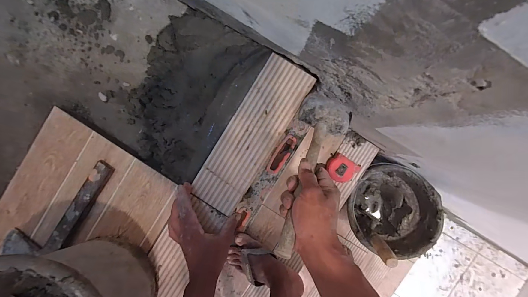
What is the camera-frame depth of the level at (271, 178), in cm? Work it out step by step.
Opposite edges: (306, 123), (239, 229)
Actual size across the line of sight ≈ 36.2 cm
Apparent size = √((306 - 239)² + (229 - 123)²) = 125 px
Focal length ≈ 230 px
Distance = focal length × actual size / apparent size = 230 × 36.2 / 125 = 66.6 cm
